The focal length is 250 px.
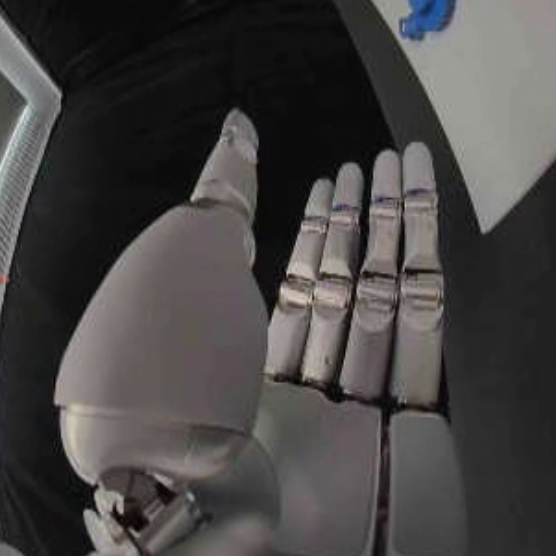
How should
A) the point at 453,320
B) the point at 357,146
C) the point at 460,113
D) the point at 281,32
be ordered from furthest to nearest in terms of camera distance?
the point at 281,32 → the point at 357,146 → the point at 453,320 → the point at 460,113

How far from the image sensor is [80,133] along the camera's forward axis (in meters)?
1.03

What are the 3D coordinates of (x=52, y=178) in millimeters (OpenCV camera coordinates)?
(-1286, -420, 1010)

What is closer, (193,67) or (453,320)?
(453,320)

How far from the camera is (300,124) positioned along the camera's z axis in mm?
703

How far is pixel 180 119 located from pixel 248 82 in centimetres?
29.0

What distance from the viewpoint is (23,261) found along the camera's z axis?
92.4 cm

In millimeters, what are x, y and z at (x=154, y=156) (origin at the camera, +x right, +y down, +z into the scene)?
(-464, -362, 819)

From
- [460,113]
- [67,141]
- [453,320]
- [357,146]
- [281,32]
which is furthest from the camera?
[67,141]

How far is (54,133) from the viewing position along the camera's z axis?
1.15 m

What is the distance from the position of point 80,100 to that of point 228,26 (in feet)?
3.67

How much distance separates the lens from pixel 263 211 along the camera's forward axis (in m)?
0.66

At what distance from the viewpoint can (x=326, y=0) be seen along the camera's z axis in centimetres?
81.2

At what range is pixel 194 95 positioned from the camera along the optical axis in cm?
84.7

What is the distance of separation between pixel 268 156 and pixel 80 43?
1.54 metres

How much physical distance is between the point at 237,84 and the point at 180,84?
302 mm

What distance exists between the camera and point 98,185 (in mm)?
867

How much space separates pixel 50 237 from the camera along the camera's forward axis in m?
0.89

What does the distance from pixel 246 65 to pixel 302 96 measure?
0.29m

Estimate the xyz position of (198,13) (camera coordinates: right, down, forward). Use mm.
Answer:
(-397, -1113, 971)

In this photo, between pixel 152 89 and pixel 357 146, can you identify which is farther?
pixel 152 89

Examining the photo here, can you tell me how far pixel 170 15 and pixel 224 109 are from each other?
822mm

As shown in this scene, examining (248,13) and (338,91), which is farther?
(248,13)
